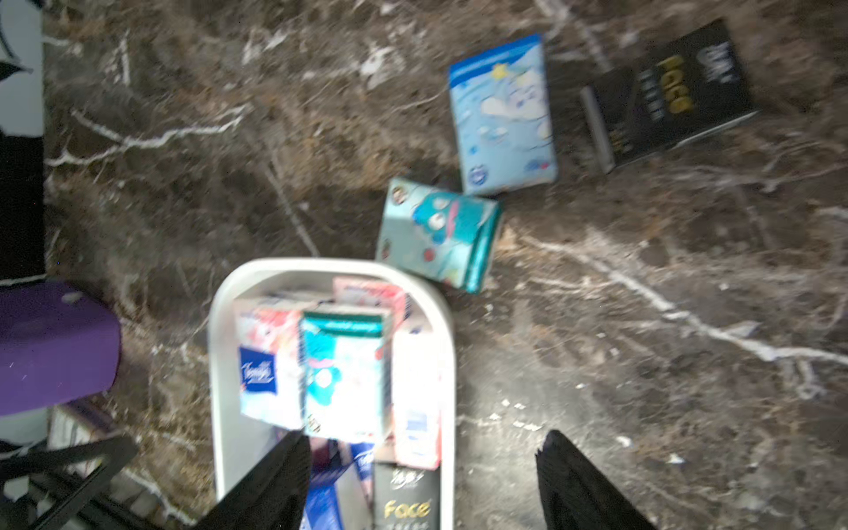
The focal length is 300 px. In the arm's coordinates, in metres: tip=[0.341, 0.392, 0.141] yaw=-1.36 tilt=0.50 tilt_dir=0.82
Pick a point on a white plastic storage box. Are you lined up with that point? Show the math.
White plastic storage box: pixel (243, 437)
Where the gripper would land: (456, 370)
Gap right in the picture: about -0.153 m
Gap up in the picture: about -0.065 m
Picture right, in the arm's axes = (cos(yaw), sin(yaw)) = (cos(-1.36), sin(-1.36)) = (0.209, -0.978)
Picture up, in the arm's axes = (-sin(yaw), cos(yaw)) = (0.978, 0.209)
Move = gap right * picture right + gap up * picture up = -0.153 * (0.209, -0.978) + (-0.065) * (0.978, 0.209) = (-0.096, 0.136) m
New position = tip + move = (0.341, 0.392) + (-0.096, 0.136) = (0.245, 0.528) m
Distance to move = sqrt((-0.096)^2 + 0.136^2) = 0.166 m
Lined up (within 0.02 m)? 0.166 >= 0.02, so no
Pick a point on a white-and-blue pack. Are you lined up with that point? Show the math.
White-and-blue pack: pixel (499, 87)
Where the gripper would land: (456, 370)
Gap right in the picture: about 0.016 m
Gap up in the picture: about 0.144 m
Picture right, in the arm's axes = (cos(yaw), sin(yaw)) = (cos(-1.36), sin(-1.36)) = (0.209, -0.978)
Picture up, in the arm's axes = (-sin(yaw), cos(yaw)) = (0.978, 0.209)
Move = gap right * picture right + gap up * picture up = 0.016 * (0.209, -0.978) + 0.144 * (0.978, 0.209) = (0.144, 0.014) m
New position = tip + move = (0.341, 0.392) + (0.144, 0.014) = (0.485, 0.406) m
Distance to move = sqrt(0.144^2 + 0.014^2) = 0.145 m
Lined up (within 0.02 m)? 0.145 >= 0.02, so no
